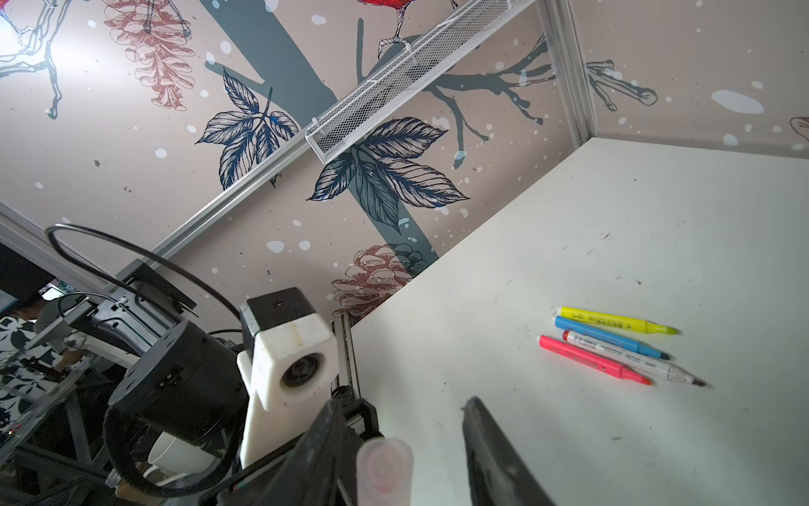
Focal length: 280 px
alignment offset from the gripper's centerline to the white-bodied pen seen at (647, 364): right by 10.4 inches, down by 6.1 inches
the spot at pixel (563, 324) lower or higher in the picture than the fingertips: higher
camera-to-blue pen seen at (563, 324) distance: 15.2 inches
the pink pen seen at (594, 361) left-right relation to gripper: right
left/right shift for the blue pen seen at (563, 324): right by 8.7 inches
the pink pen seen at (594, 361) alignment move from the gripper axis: right by 9.0 inches, down by 6.9 inches
